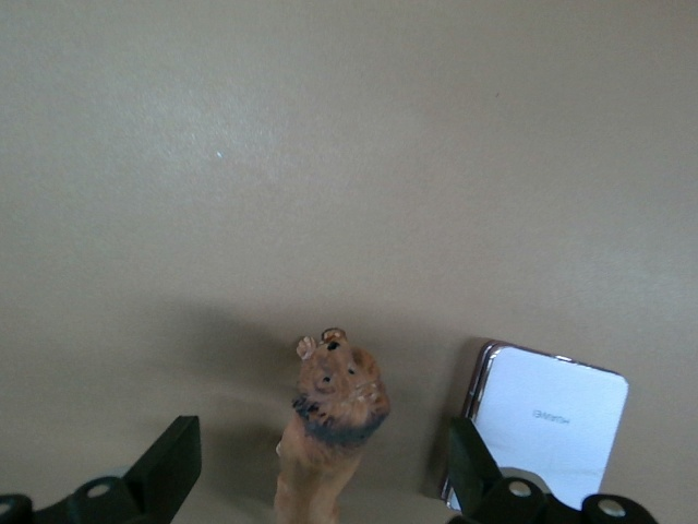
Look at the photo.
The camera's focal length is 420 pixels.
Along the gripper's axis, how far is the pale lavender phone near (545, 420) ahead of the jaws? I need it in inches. 1.5
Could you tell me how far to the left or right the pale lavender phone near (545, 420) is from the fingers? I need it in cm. right by 10.3
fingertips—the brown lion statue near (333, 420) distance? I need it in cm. 2.9
